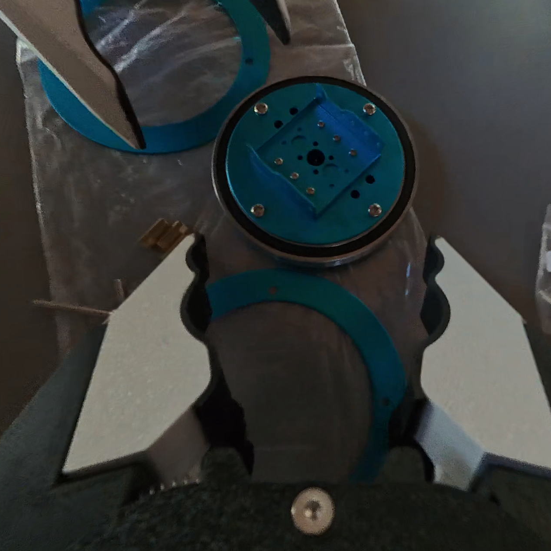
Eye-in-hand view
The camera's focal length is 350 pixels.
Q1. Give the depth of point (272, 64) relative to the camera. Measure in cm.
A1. ~19.2 cm.

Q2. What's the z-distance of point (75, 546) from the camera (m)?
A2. ~0.051 m.

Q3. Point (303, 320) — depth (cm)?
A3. ~16.2 cm.

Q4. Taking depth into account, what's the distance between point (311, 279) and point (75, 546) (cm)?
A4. ~12.6 cm.

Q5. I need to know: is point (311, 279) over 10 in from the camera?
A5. No.

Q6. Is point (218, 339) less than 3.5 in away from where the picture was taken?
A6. No.

